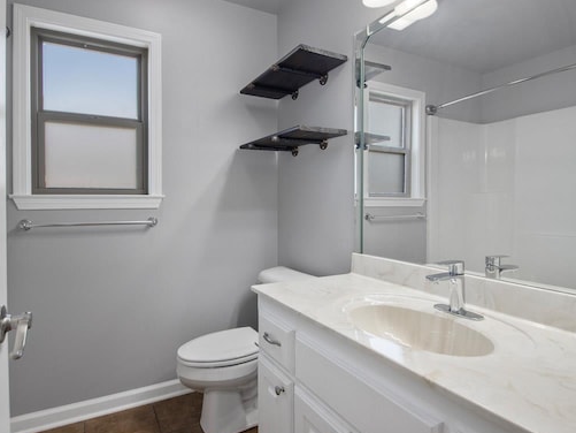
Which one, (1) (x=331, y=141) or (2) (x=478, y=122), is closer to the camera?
(2) (x=478, y=122)

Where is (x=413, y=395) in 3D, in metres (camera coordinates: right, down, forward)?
(0.27, 0.39, 0.76)

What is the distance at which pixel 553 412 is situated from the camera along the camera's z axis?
0.60 meters

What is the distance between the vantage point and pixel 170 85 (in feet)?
6.49

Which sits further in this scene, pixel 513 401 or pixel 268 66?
pixel 268 66

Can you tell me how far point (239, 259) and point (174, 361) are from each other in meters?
0.74

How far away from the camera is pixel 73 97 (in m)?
1.81

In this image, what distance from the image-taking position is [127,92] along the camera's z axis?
1973 mm

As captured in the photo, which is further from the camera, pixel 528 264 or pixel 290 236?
pixel 290 236

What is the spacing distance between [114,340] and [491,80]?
86.1 inches

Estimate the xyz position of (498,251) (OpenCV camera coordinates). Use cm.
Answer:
(70, 12, 118)

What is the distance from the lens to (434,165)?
4.63 ft

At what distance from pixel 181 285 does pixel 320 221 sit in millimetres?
952

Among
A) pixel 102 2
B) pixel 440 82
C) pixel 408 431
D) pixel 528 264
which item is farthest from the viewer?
pixel 102 2

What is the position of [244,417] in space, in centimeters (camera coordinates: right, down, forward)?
(-24, 106, 177)

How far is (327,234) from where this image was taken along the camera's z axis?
76.1 inches

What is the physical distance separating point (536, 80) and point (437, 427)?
1.02 m

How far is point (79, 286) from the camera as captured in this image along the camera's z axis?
1786 millimetres

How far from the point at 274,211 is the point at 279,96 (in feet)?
2.59

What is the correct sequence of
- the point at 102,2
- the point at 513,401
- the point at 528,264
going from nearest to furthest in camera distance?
the point at 513,401 < the point at 528,264 < the point at 102,2

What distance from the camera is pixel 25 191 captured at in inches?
63.5

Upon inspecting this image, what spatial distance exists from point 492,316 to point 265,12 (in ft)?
7.35

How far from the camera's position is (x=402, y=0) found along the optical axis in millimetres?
1442
